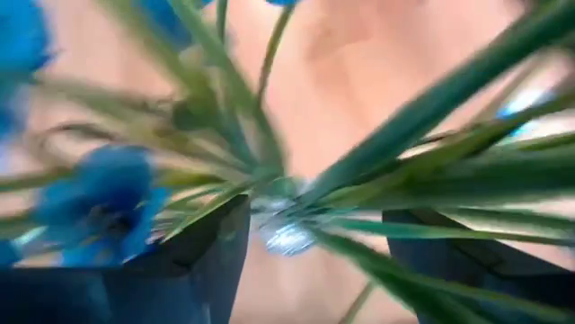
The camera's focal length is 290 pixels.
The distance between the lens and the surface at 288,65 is 14.2 inches.
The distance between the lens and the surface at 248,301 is 11.0 inches.
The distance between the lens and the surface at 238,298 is 11.0 inches.
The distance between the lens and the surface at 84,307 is 1.4 inches.
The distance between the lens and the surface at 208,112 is 4.3 inches.
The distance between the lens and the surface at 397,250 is 3.7 inches.
